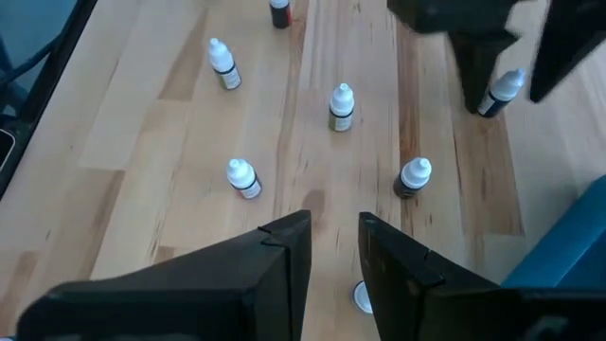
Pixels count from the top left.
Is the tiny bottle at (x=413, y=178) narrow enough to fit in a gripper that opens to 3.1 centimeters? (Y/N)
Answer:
Y
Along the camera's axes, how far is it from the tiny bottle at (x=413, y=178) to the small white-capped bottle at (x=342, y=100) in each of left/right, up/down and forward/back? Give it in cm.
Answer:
left by 4.4 centimeters; up by 5.5 centimeters; forward by 2.0 centimeters
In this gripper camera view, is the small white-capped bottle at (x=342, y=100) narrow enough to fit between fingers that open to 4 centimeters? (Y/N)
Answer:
Y
